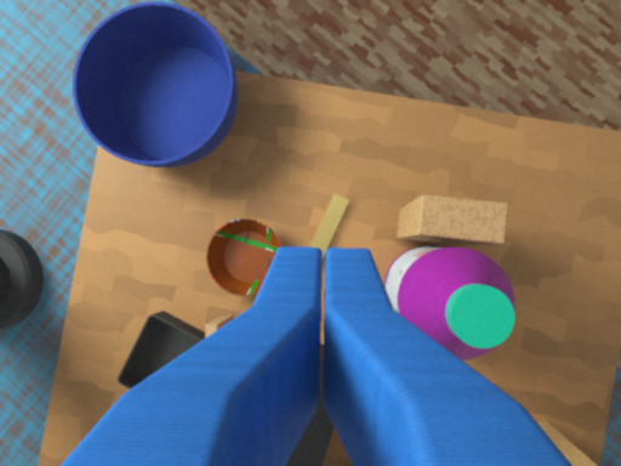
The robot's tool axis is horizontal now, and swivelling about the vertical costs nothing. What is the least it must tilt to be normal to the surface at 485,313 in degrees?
90 deg
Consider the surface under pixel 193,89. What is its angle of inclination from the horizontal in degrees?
0 deg
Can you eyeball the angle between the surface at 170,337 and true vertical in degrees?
90 deg
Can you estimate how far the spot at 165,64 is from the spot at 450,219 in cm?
29 cm
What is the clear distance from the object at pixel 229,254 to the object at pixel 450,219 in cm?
9 cm
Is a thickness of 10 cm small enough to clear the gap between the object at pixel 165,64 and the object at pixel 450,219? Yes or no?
Yes
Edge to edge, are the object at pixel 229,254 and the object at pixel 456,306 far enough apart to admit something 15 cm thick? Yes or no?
No
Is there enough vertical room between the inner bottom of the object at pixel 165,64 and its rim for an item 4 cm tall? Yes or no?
Yes
